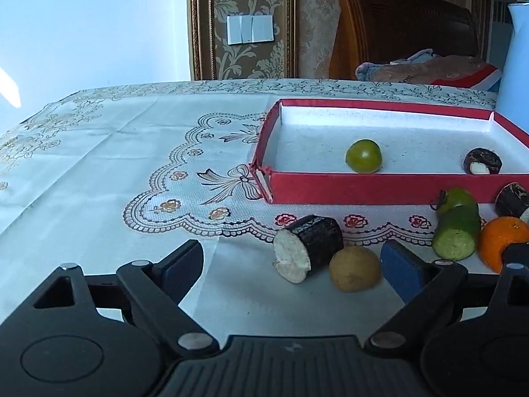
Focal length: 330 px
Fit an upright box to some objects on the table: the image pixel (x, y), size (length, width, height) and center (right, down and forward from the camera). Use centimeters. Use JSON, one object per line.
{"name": "brown potato", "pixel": [353, 269], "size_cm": [2.9, 1.9, 2.2], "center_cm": [5.2, 4.5, 18.4]}

